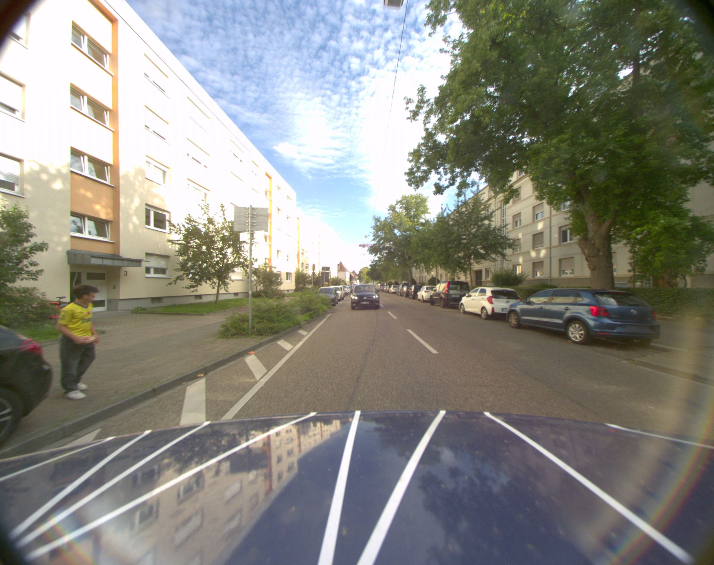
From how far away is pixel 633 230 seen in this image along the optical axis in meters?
10.9

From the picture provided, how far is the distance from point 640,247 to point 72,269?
24.5 meters

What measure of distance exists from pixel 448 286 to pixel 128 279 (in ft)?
58.7

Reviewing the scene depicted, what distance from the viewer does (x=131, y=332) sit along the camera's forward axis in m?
8.74

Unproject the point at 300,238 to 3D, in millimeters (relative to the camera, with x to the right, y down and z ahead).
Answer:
(-11481, -9337, 50012)

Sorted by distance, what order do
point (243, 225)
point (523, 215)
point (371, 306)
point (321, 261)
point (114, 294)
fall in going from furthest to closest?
point (321, 261) → point (523, 215) → point (371, 306) → point (114, 294) → point (243, 225)

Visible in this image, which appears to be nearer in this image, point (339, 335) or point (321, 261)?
point (339, 335)

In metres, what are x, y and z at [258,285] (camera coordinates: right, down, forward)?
(-10.12, 0.05, 25.35)

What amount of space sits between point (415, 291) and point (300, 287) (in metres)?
24.4

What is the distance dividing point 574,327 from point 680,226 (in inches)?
250

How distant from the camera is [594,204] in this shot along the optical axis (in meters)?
10.0

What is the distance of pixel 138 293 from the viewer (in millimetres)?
13494

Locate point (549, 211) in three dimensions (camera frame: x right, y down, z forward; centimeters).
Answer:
(1883, -729, 2474)

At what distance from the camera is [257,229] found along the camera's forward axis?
7.44 metres

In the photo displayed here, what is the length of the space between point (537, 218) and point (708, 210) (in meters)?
13.8

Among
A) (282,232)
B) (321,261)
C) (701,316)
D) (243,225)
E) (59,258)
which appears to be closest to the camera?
(243,225)

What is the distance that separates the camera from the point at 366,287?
18.3 meters

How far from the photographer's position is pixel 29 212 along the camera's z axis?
364 inches

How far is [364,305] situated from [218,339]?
9309 mm

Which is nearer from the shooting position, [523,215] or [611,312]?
[611,312]

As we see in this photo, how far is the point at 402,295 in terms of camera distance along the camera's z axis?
32548mm

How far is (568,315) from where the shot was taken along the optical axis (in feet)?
21.9

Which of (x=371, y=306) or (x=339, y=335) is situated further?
(x=371, y=306)
